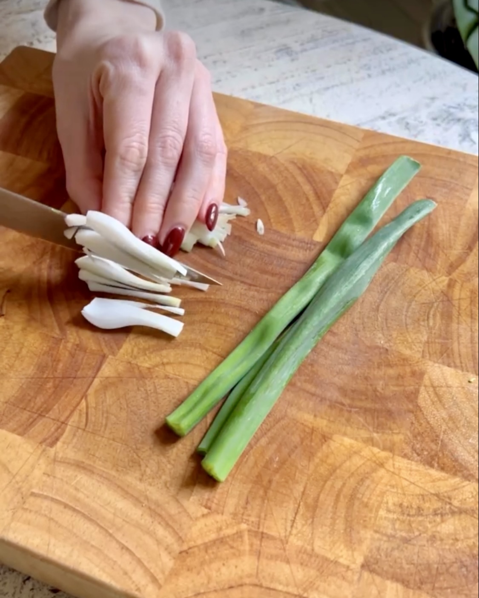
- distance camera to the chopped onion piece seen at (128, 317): 45 cm
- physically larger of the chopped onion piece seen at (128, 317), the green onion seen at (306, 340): the green onion
